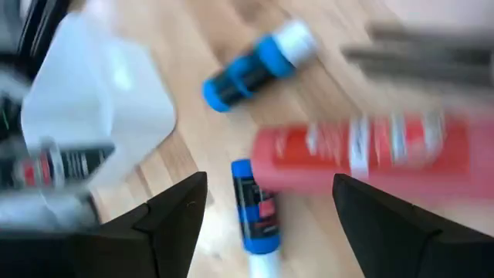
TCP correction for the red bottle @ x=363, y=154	5.2 cm to the right, then 0.1 cm up
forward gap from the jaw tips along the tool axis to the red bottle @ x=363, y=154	2.9 cm
